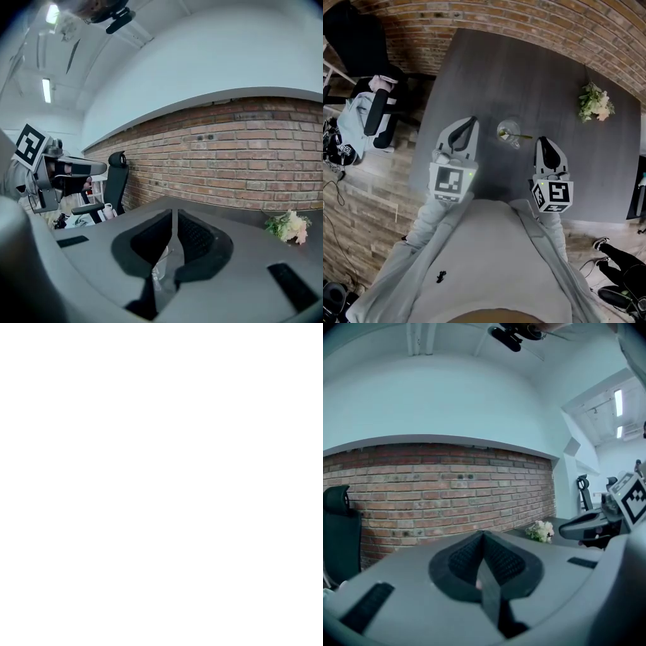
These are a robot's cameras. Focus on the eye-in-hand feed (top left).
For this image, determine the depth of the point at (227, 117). Around 0.467 meters.
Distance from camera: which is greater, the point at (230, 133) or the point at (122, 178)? The point at (122, 178).
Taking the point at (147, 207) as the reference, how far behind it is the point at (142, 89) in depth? Around 0.218 meters.
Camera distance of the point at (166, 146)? Around 0.763 meters.
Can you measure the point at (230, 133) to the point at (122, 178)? Around 0.922 meters.
